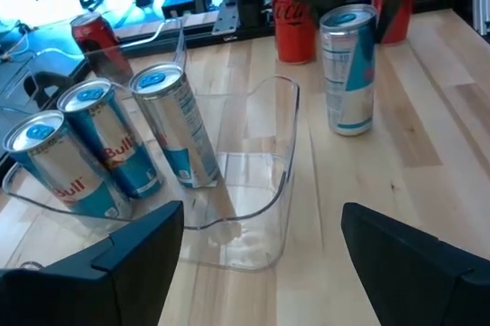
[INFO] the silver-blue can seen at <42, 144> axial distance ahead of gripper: 13 cm
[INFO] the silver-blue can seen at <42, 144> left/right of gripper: Left
